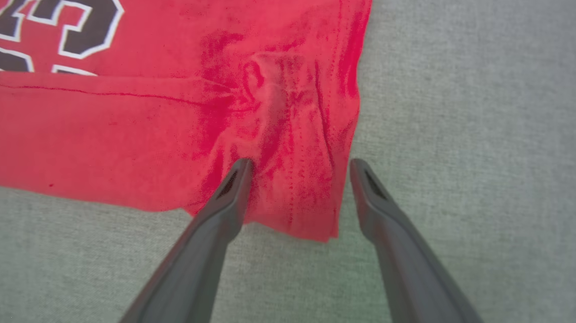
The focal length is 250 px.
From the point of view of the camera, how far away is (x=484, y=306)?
0.116 m

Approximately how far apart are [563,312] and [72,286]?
25.1cm

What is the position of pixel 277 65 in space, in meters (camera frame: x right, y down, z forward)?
(-0.005, -0.049, 0.123)

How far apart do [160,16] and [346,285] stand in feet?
0.554

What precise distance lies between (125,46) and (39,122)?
59 mm

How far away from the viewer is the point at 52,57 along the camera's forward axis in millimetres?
132

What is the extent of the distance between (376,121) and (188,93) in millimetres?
96

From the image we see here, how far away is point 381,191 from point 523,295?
107 mm

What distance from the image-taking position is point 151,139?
12.5 centimetres

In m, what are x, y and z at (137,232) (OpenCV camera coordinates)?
(-0.074, 0.035, 0.125)

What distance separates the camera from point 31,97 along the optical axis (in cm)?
12.8

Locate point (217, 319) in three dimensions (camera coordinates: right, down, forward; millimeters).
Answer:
(-34, 76, 121)

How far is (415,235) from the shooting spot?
70 millimetres

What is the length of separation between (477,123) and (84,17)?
220mm

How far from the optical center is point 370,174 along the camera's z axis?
93 millimetres

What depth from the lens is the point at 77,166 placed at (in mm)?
126

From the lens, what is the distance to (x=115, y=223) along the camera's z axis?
0.413 ft

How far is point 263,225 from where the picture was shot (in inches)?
4.79
